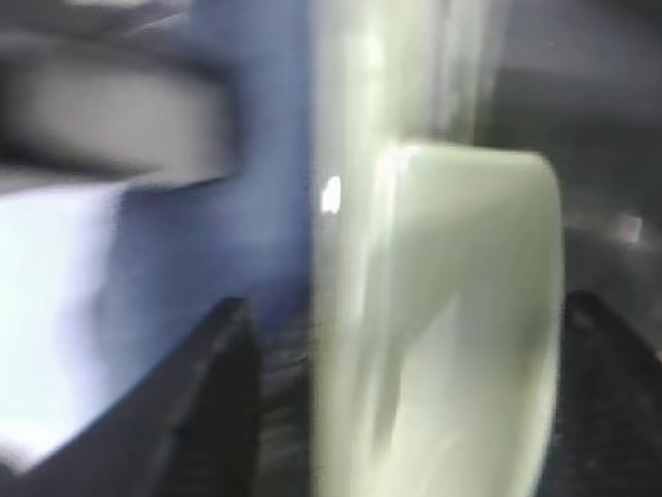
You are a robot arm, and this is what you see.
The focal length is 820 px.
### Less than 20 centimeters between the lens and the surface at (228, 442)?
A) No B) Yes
B)

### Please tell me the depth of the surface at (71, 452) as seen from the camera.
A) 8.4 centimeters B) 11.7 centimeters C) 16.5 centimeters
A)

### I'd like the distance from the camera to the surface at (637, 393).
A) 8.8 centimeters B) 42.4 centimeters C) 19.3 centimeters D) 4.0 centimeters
A)

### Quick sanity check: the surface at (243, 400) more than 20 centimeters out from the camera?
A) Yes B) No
B)

